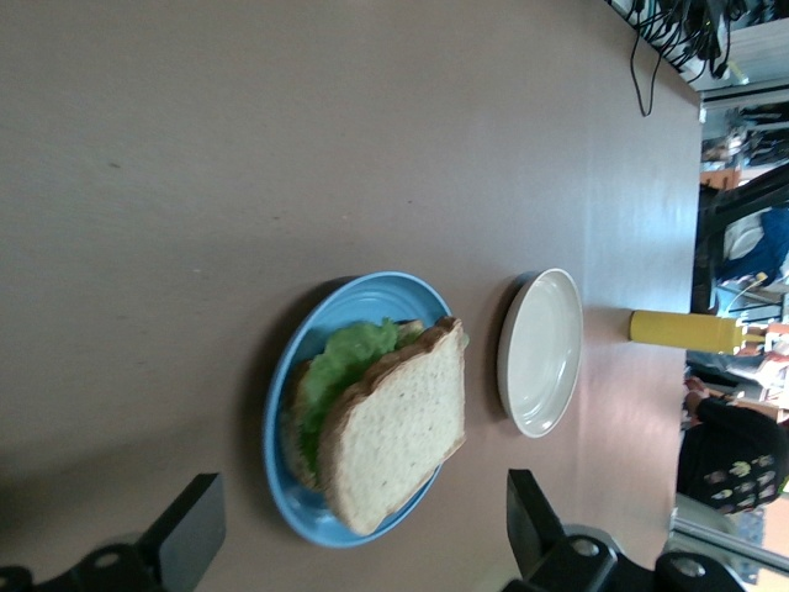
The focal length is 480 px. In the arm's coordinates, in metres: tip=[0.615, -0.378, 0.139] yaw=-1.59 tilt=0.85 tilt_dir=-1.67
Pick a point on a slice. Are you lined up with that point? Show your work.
Slice: at (392, 426)
Where the gripper would land if lowered straight down: (176, 390)
Gap right in the picture ≈ 0.113 m
Gap up in the picture ≈ -0.043 m
Picture right, in the arm's axes = (cos(yaw), sin(yaw)) = (cos(-1.59), sin(-1.59)) = (-0.019, -1.000)
Picture up, in the arm's axes = (-sin(yaw), cos(yaw)) = (1.000, -0.019)
Move = gap right × picture right + gap up × picture up = 0.113 × (-0.019, -1.000) + (-0.043) × (1.000, -0.019) = (-0.045, -0.112) m
Goal = tip + move = (0.615, -0.378) + (-0.045, -0.112) = (0.570, -0.490) m
Distance to move = √((-0.045)² + (-0.112)²) = 0.121 m
Lined up (within 0.02 m)? 0.121 ≥ 0.02, so no
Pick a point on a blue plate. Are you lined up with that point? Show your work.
Blue plate: at (392, 295)
Where the gripper would land if lowered straight down: (176, 390)
Gap right in the picture ≈ 0.163 m
Gap up in the picture ≈ 0.035 m
Picture right, in the arm's axes = (cos(yaw), sin(yaw)) = (cos(-1.59), sin(-1.59)) = (-0.019, -1.000)
Picture up, in the arm's axes = (-sin(yaw), cos(yaw)) = (1.000, -0.019)
Move = gap right × picture right + gap up × picture up = 0.163 × (-0.019, -1.000) + 0.035 × (1.000, -0.019) = (0.032, -0.164) m
Goal = tip + move = (0.615, -0.378) + (0.032, -0.164) = (0.647, -0.542) m
Distance to move = √(0.032² + (-0.164)²) = 0.167 m
Lined up (within 0.02 m)? 0.167 ≥ 0.02, so no
